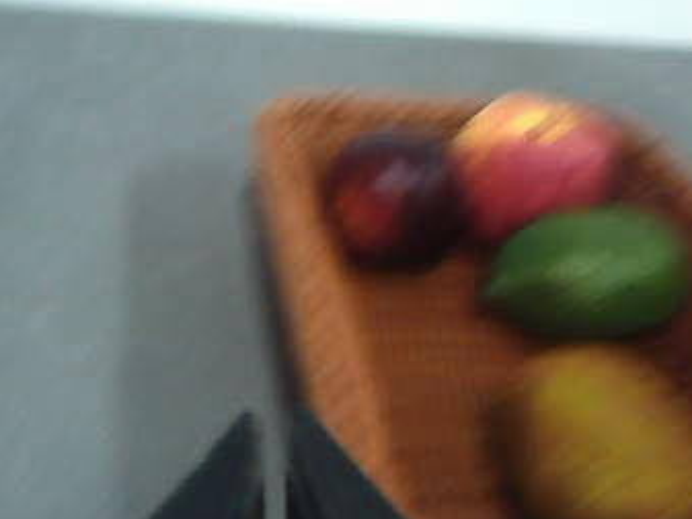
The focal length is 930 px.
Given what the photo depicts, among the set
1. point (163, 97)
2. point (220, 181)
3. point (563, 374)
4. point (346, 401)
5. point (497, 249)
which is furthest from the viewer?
point (163, 97)

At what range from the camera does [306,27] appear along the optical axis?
0.722 metres

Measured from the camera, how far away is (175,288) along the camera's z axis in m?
0.399

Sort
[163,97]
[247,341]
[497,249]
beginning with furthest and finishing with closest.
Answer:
[163,97] → [497,249] → [247,341]

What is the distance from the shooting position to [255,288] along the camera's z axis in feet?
1.337

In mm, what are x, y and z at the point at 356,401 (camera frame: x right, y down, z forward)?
(3, 40, 265)

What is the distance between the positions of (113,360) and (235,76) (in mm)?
308

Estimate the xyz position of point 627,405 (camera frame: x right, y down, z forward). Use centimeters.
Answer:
(8.4, 4.4, 29.1)

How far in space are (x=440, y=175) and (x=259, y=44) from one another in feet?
1.059

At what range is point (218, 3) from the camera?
703 mm

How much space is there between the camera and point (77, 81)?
22.45 inches

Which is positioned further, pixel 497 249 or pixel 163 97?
pixel 163 97

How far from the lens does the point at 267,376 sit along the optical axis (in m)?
0.359

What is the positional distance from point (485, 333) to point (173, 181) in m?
0.185

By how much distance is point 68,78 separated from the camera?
571mm

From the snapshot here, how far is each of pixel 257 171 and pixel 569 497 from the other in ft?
0.913

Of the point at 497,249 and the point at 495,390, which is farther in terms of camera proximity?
the point at 497,249

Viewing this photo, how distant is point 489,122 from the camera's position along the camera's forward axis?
1.370ft

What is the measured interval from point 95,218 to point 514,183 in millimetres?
195

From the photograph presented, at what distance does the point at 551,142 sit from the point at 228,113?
8.99 inches

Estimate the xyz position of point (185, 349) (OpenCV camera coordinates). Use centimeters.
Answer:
(-6.3, 3.6, 36.6)

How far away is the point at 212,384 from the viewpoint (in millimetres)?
351

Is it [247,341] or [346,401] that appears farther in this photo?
[247,341]
